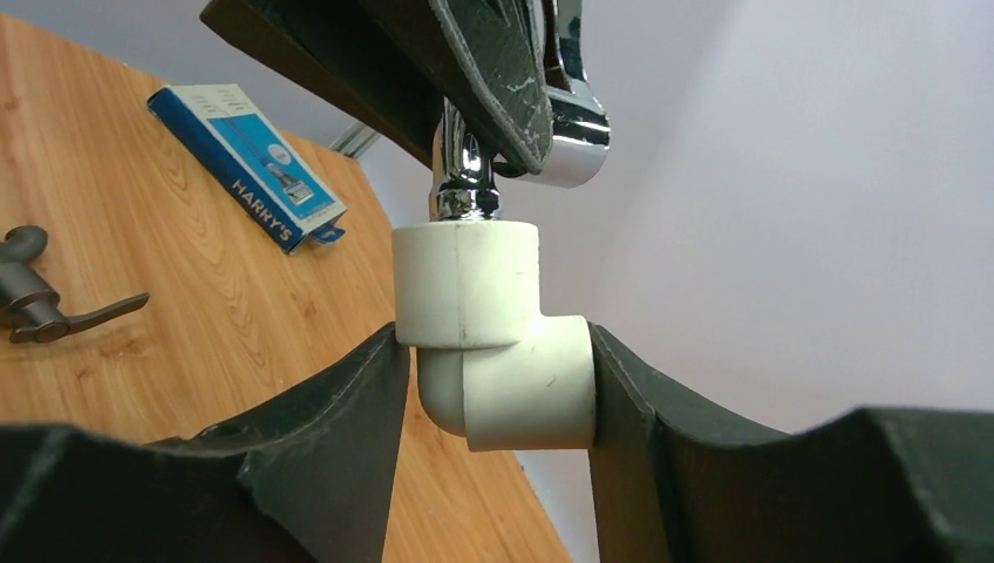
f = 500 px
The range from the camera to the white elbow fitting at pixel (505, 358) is 0.118 meters.
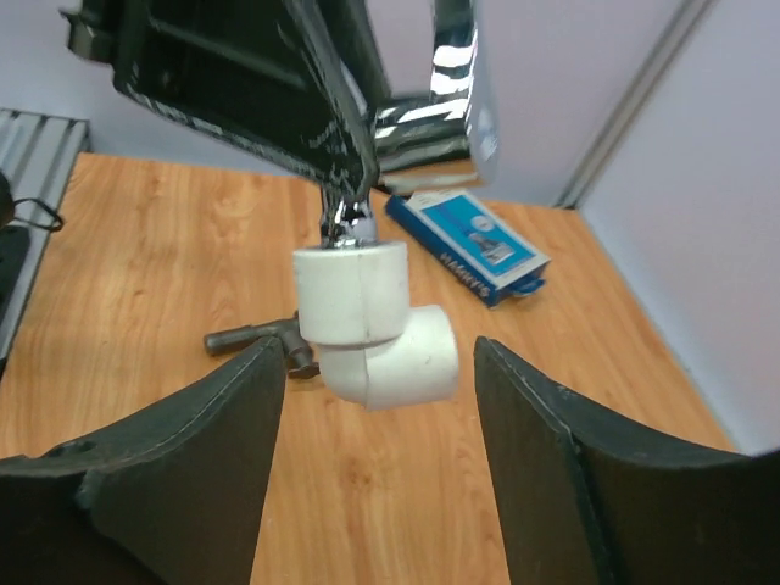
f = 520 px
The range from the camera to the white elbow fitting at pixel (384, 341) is 0.161 meters.
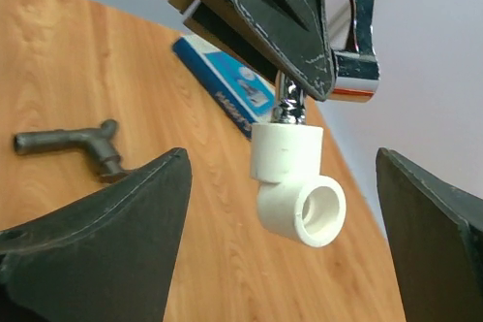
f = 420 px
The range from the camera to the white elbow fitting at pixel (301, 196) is 0.193 meters.
